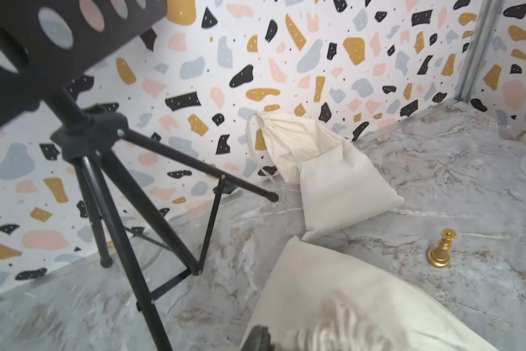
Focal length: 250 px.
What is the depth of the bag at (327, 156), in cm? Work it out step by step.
Actual size ≈ 19.2 cm
Edge pixels: (313, 120), (355, 223)
Size in the image = √((355 − 313)² + (223 − 120)²) = 111 px
Depth = focal length × actual size ÷ size in the image = 250 × 19.2 ÷ 111 = 43.2 cm
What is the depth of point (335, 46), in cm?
48.2
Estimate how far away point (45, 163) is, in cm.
37.4
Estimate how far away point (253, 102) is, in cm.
47.7
